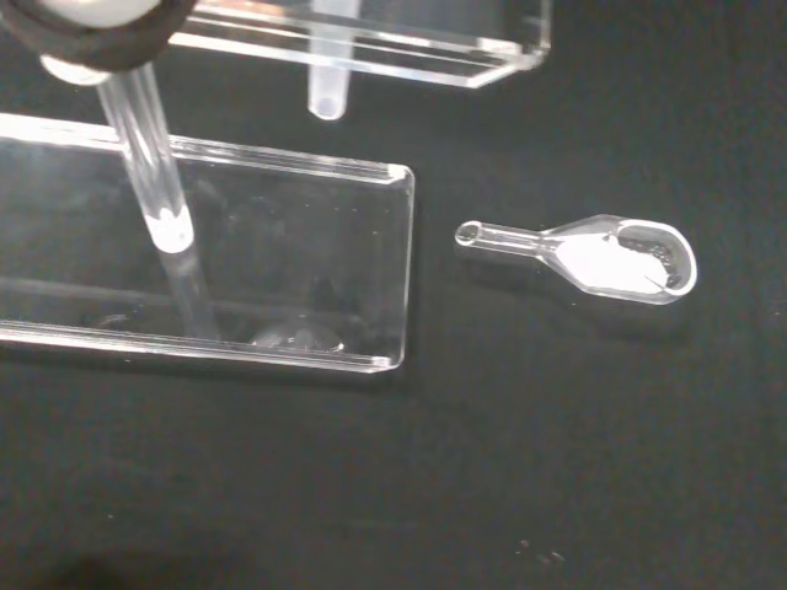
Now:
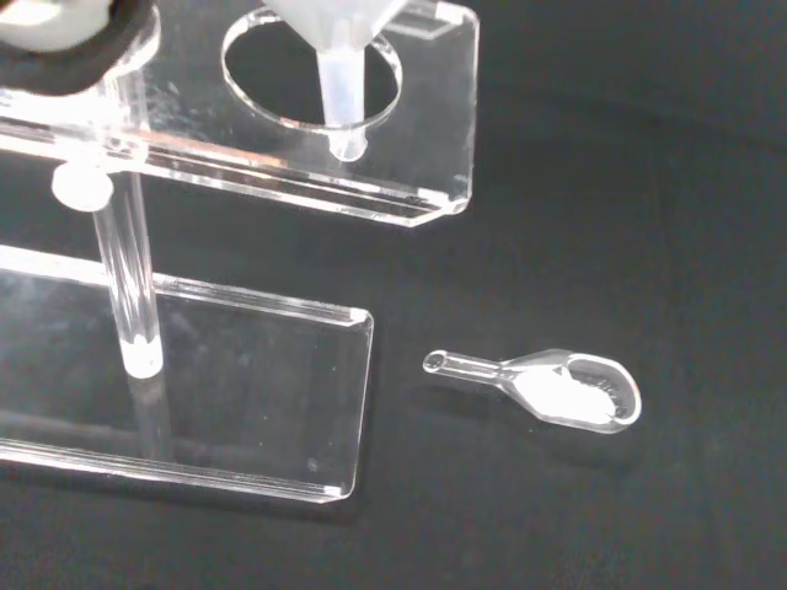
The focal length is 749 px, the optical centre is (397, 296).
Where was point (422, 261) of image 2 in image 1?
[464, 108]
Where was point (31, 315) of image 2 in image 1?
[47, 186]
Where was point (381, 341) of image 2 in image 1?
[423, 201]
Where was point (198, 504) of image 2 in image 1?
[243, 379]
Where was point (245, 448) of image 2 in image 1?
[286, 321]
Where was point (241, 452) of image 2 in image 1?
[283, 326]
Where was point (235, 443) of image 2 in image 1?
[276, 316]
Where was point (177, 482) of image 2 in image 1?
[221, 358]
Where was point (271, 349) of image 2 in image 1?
[305, 215]
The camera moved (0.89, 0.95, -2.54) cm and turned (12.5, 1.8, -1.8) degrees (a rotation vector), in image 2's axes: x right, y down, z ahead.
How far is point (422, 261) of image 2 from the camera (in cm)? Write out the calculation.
In image 1: (464, 108)
Lens distortion: small
Corrected for the turn = (464, 108) rotated by (-12.5, -1.8, 1.8) degrees = (442, 277)
Shift in x = 442 - 422 = 20 px
Pixels from centre = 442 - 397 = 45 px
Depth = (focal length * move right - pixels from centre * move ahead) / shift = (749 * 0.89 - 45 * (-2.54)) / 20 = (666.61 - (-114.3)) / 20 = 780.91 / 20 = 39.0 cm
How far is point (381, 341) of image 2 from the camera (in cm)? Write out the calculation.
In image 1: (423, 201)
Lens distortion: small
Corrected for the turn = (423, 201) rotated by (-12.5, -1.8, 1.8) degrees = (400, 366)
Shift in y = 366 - 341 = 25 px
Pixels from centre = 366 - 296 = 70 px
Depth = (focal length * move down - pixels from centre * move ahead) / shift = (749 * 0.95 - 70 * (-2.54)) / 25 = (711.55 - (-177.8)) / 25 = 889.35 / 25 = 35.6 cm
